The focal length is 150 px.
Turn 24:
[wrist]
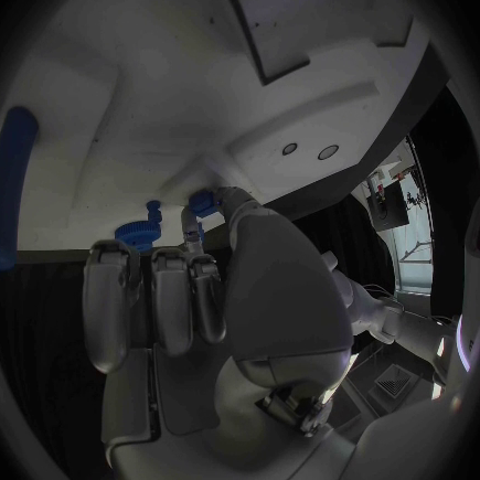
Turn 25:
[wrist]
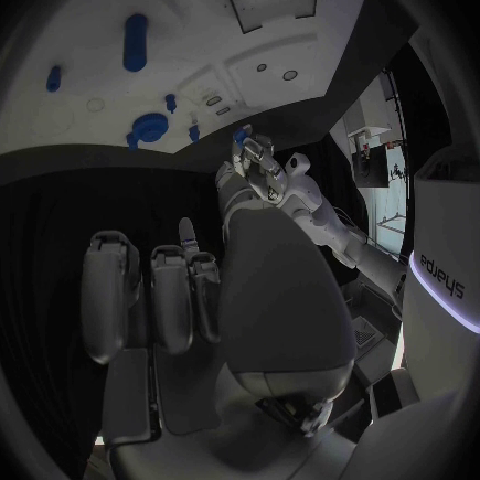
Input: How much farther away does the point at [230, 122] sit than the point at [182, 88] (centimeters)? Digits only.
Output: 15.1
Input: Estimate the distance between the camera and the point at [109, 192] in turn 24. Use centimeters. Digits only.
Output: 8.3
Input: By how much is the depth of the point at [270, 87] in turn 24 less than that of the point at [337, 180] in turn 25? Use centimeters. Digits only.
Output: 112.8
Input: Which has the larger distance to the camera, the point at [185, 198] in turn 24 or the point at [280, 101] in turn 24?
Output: point at [185, 198] in turn 24
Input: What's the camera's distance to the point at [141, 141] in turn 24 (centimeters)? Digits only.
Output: 6.3
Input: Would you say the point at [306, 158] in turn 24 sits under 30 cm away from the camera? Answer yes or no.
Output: yes
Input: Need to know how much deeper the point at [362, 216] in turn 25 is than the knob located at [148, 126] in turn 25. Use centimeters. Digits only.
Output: 108.4
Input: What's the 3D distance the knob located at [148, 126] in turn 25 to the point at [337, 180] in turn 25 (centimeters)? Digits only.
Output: 149.9
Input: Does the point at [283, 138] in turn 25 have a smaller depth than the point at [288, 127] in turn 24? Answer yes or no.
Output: no
